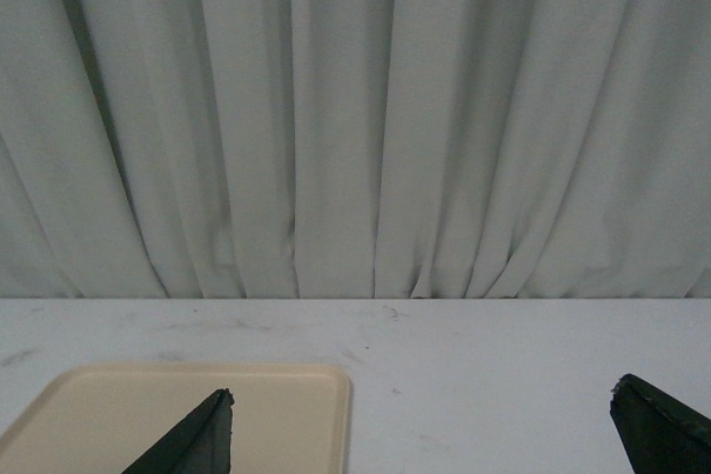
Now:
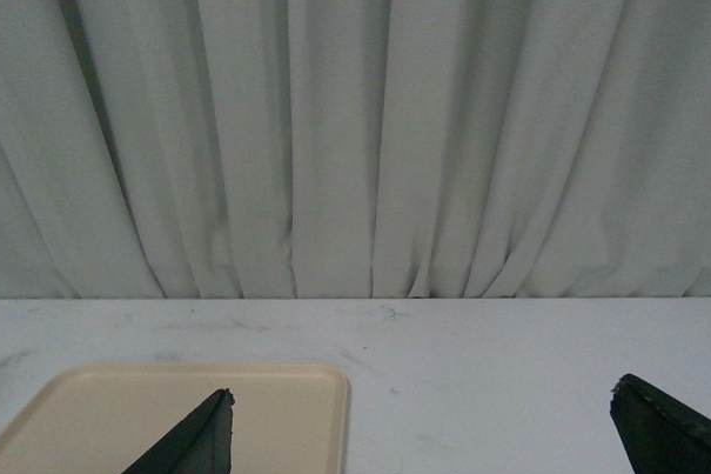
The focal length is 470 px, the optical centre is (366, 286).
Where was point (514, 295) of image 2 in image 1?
[516, 296]
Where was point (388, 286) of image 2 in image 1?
[390, 286]
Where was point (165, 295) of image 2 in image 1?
[167, 295]
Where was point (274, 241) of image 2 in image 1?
[277, 241]
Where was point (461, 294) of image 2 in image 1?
[463, 295]
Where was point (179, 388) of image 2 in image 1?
[181, 388]
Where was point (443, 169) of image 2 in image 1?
[446, 170]
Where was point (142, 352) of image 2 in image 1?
[145, 351]
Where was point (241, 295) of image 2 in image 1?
[243, 295]
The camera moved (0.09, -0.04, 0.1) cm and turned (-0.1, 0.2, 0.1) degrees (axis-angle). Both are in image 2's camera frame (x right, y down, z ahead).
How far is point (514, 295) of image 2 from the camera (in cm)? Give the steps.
In image 1: (516, 296)
Lens distortion: small
With the camera's turn undone = (516, 296) rotated by (0.1, -0.2, -0.1) degrees = (514, 295)
Shift in x = 514 − 514 = 0 px, too small to triangulate
Depth ≈ 63.1 cm
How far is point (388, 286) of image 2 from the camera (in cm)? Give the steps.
In image 1: (390, 286)
Lens distortion: small
With the camera's turn undone = (390, 286) rotated by (0.1, -0.2, -0.1) degrees = (388, 285)
Shift in y = 285 − 286 = -1 px, too small to triangulate
Depth ≈ 61.6 cm
